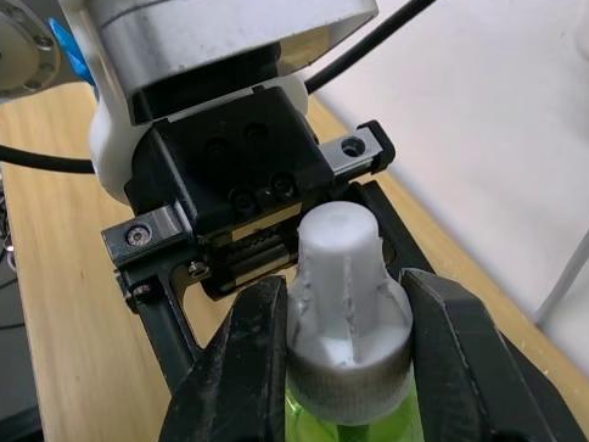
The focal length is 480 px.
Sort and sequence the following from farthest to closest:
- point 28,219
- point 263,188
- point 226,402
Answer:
point 28,219
point 263,188
point 226,402

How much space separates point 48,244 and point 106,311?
85 mm

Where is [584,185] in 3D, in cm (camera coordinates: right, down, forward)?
(15.0, -1.8, 23.9)

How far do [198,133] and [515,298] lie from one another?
26.9 centimetres

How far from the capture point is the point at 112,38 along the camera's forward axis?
0.074 meters

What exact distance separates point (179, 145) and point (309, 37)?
4.2 cm

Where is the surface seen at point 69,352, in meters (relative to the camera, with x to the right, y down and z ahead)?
(-0.139, 0.082, 0.293)

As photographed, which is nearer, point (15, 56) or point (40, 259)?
point (15, 56)

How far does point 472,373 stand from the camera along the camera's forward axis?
0.208 ft

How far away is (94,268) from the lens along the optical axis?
33.7 centimetres

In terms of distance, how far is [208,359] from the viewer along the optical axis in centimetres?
7.1

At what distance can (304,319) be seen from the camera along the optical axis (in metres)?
0.087

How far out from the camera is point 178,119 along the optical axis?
0.109m

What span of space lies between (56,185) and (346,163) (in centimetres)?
34.3

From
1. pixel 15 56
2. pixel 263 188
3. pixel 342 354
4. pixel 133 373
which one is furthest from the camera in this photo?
pixel 133 373

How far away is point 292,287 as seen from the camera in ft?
0.304

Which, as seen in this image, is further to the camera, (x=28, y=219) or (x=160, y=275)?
(x=28, y=219)

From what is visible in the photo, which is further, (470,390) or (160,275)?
(160,275)

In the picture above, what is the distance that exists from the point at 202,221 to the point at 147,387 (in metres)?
0.208

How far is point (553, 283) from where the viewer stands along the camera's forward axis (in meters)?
0.290

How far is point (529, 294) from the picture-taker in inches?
11.93

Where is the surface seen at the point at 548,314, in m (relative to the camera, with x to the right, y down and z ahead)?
(0.162, 0.060, 0.295)

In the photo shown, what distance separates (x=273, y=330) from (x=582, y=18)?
0.166 metres
